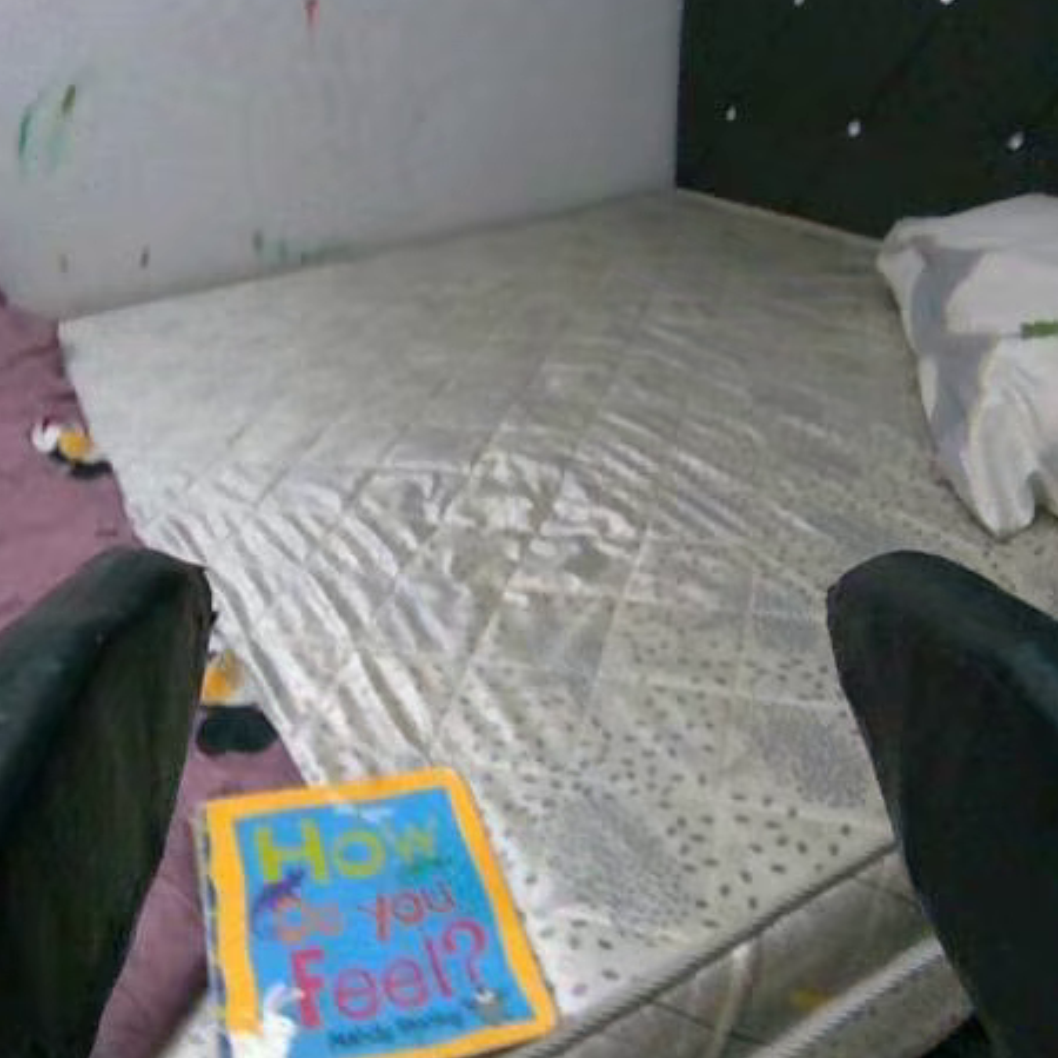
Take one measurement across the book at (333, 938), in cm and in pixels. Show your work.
True span ≈ 15.9 cm
Edges: (213, 955), (516, 913)
Span in the image = √((516 - 213)² + (955 - 913)²) = 306 px
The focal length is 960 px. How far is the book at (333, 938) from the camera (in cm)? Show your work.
Distance from the camera = focal length · true span / span in the image = 960 · 15.9 / 306 = 49.9 cm
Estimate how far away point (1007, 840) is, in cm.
7.5
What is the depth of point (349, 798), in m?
0.583
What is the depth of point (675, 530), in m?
0.832
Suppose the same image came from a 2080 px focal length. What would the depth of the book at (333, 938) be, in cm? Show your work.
Distance from the camera = focal length · true span / span in the image = 2080 · 15.9 / 306 = 108.1 cm
